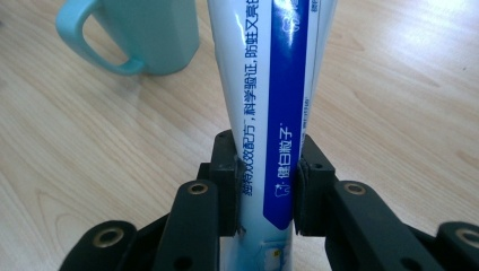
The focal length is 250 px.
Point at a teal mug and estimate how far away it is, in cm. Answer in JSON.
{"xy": [147, 34], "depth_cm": 18.6}
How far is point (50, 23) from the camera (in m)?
0.275
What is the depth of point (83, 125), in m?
0.220
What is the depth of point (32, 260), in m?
0.177
